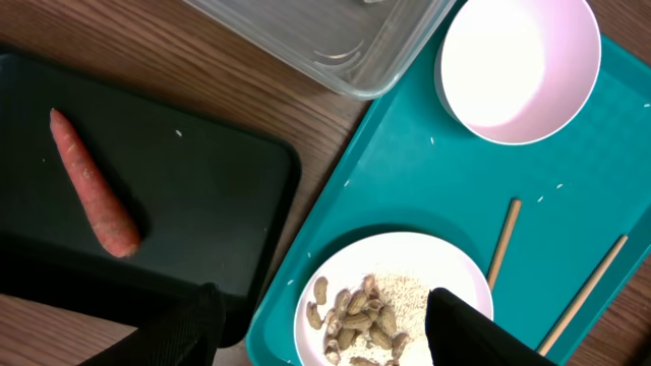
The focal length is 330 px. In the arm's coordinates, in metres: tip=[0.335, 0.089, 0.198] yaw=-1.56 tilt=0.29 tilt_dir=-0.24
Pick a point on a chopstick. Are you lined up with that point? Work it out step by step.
Chopstick: pixel (573, 309)
Where the gripper would land: (308, 182)
Gap right in the picture ≈ 0.267 m
Gap up in the picture ≈ -0.130 m
Picture right, in the arm's axes = (cos(yaw), sin(yaw)) = (cos(-1.56), sin(-1.56)) = (0.011, -1.000)
Picture up, in the arm's axes = (-sin(yaw), cos(yaw)) = (1.000, 0.011)
Move = gap right · picture right + gap up · picture up = 0.267 · (0.011, -1.000) + (-0.130) · (1.000, 0.011) = (-0.127, -0.268) m
New position = tip + move = (0.335, 0.089) + (-0.127, -0.268) = (0.208, -0.179) m
Length of the move = √((-0.127)² + (-0.268)²) = 0.297 m
Lined up (within 0.02 m)? 0.297 ≥ 0.02, so no
